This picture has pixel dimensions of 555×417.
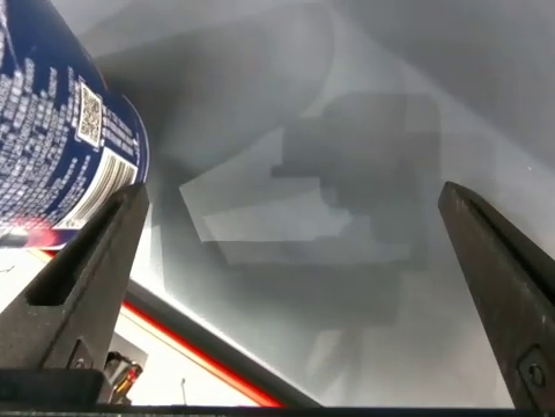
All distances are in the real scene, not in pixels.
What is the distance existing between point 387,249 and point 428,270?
2.0cm

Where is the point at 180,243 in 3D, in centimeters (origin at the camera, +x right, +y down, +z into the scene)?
(-3.8, 1.4, 14.7)

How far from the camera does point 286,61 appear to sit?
0.162 metres

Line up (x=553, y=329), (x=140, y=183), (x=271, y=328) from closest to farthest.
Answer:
(x=553, y=329) → (x=140, y=183) → (x=271, y=328)

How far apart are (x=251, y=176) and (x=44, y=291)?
3.55 inches

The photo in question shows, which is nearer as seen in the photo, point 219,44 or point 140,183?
point 140,183

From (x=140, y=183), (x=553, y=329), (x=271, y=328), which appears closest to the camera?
(x=553, y=329)

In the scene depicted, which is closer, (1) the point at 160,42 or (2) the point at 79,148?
(2) the point at 79,148

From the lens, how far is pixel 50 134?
8.2 cm

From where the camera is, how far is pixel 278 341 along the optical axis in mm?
150

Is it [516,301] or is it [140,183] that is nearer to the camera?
[516,301]

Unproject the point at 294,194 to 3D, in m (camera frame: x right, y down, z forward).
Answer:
(0.007, -0.006, 0.157)

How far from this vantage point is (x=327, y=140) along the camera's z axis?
161mm

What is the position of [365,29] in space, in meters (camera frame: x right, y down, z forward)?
(0.039, -0.078, 0.167)

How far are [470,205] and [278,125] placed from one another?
0.258 feet

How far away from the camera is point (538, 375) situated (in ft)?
0.268

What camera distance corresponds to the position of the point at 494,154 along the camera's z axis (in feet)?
0.566

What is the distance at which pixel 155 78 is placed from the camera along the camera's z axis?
0.501ft

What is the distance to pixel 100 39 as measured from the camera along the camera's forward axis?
151mm

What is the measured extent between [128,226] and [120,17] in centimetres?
9.6

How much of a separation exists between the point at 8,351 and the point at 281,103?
0.416 feet

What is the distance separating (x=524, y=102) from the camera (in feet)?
0.581

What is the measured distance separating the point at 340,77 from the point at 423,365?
0.125m
